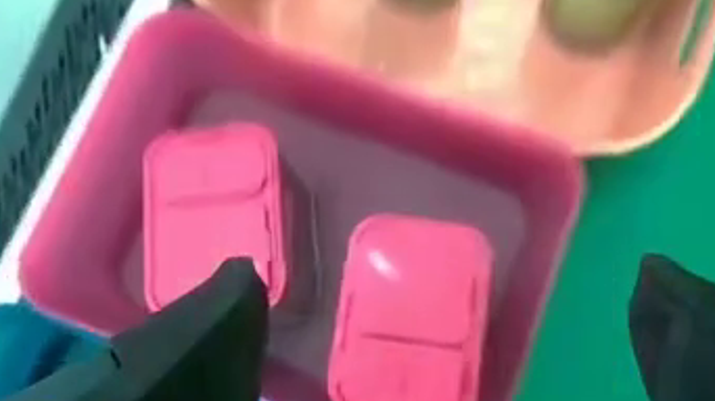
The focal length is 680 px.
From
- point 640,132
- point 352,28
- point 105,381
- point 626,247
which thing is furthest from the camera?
point 352,28

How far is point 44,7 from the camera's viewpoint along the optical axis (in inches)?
52.11

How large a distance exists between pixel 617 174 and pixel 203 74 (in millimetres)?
194

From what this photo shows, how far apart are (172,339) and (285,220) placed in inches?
6.57

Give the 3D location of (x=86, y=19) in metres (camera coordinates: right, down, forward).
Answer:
(-0.256, -0.172, 0.646)

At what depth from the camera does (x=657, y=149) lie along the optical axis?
30.4cm

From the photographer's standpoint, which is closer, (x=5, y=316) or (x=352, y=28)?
(x=5, y=316)

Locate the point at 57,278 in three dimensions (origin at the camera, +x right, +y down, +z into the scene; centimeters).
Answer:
(-11.4, 3.0, 26.2)

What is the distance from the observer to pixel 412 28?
0.32m

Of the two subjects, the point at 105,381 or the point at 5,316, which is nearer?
the point at 105,381

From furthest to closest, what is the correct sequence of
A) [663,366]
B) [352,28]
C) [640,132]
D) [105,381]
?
1. [352,28]
2. [640,132]
3. [663,366]
4. [105,381]

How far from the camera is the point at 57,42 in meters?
0.66

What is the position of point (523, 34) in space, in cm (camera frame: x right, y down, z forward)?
(8.0, -7.9, 31.7)

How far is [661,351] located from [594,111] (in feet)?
0.76

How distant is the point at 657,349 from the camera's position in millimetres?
94

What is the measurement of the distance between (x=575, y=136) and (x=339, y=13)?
127mm

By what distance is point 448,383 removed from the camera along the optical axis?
21.3 cm

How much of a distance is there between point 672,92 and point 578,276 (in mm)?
95

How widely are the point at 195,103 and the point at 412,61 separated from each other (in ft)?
0.34

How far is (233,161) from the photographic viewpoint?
9.19 inches

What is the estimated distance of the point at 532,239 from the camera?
0.28 metres

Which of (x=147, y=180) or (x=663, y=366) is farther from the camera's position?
(x=147, y=180)

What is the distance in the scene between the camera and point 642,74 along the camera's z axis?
28.5 cm
